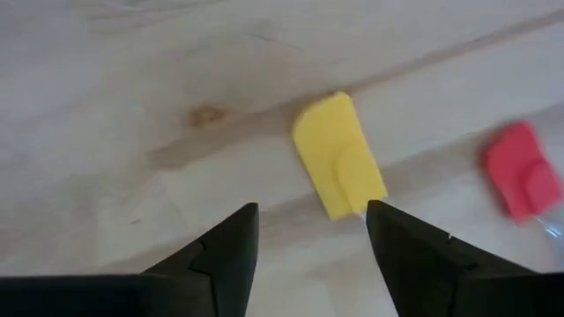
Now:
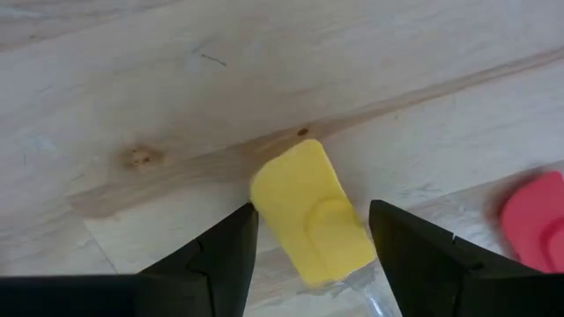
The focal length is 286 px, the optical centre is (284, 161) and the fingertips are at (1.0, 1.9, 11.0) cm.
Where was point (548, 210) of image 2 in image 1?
[522, 156]
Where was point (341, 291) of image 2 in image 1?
[361, 225]
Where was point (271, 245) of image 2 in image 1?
[308, 188]
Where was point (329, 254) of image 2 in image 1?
[353, 191]
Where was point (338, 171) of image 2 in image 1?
[361, 121]
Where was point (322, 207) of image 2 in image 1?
[346, 152]
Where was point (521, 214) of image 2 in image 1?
[501, 159]
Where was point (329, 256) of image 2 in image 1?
[353, 192]
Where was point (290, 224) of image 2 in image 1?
[323, 167]
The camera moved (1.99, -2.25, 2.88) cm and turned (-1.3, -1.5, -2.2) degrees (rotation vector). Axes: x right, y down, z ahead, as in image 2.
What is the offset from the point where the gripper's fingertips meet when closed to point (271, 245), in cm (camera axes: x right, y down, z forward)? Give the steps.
In image 1: (308, 188)
Lens distortion: small
Corrected for the turn = (308, 188) rotated by (1.3, 1.5, 2.2) degrees = (315, 183)
Shift in y = 183 - 245 = -62 px
Pixels from centre = 183 - 161 = 22 px
Depth = (focal length * move down - pixels from centre * move ahead) / shift = (286 * (-2.25) - 22 * 2.88) / (-62) = (-643.5 - 63.36) / (-62) = -706.86 / (-62) = 11.4 cm
Right of the camera = (x - centre x) * depth / focal length = (271 - 284) * 11.4 / 286 = -0.5 cm
Down from the camera = (y - centre y) * depth / focal length = (245 - 161) * 11.4 / 286 = 3.3 cm
Offset = (right, down, depth) - fingertips = (-0.5, 3.3, 11.4) - (1.0, 1.9, 11.0) = (-1.5, 1.4, 0.4) cm
If I closed now, would that point be between the fingertips? maybe
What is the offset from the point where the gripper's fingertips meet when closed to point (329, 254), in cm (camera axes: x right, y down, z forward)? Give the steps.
In image 1: (353, 191)
Lens distortion: small
Corrected for the turn = (353, 191) rotated by (1.3, 1.5, 2.2) degrees = (360, 187)
Shift in y = 187 - 254 = -67 px
Pixels from centre = 187 - 161 = 26 px
Depth = (focal length * move down - pixels from centre * move ahead) / shift = (286 * (-2.25) - 26 * 2.88) / (-67) = (-643.5 - 74.88) / (-67) = -718.38 / (-67) = 10.7 cm
Right of the camera = (x - centre x) * depth / focal length = (329 - 284) * 10.7 / 286 = 1.7 cm
Down from the camera = (y - centre y) * depth / focal length = (254 - 161) * 10.7 / 286 = 3.5 cm
Offset = (right, down, depth) - fingertips = (1.7, 3.5, 10.7) - (1.0, 1.9, 11.0) = (0.7, 1.6, -0.3) cm
If I closed now, would that point be between the fingertips? maybe
